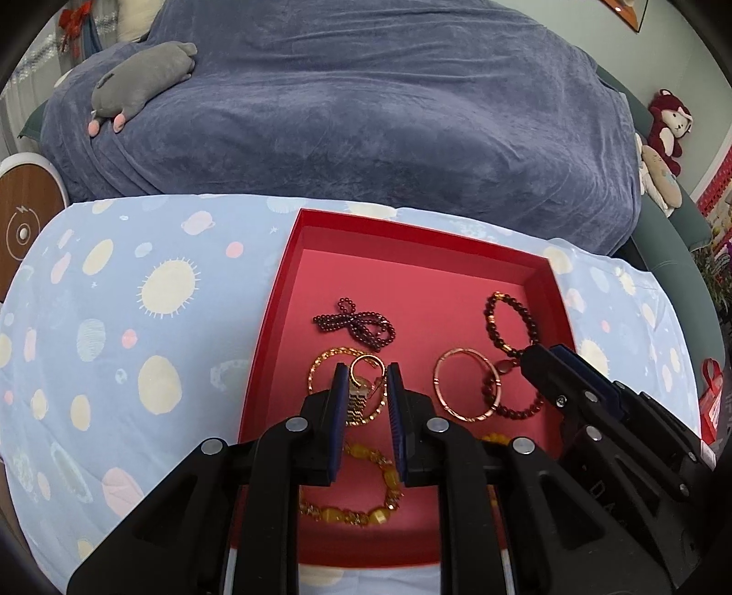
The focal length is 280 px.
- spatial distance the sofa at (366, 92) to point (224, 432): 0.80 m
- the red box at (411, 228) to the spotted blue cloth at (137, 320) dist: 0.26 m
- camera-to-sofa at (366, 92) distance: 0.62 m
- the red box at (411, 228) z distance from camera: 0.22 m
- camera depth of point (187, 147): 0.55 m
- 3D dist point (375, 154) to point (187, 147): 0.49 m
